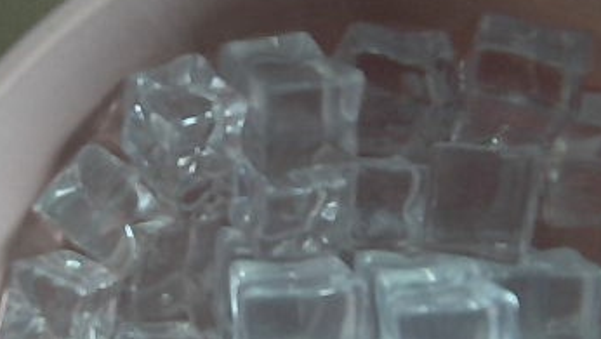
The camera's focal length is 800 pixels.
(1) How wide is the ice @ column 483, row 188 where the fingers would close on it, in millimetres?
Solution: 22 mm.
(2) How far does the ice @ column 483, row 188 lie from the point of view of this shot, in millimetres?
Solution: 165 mm.
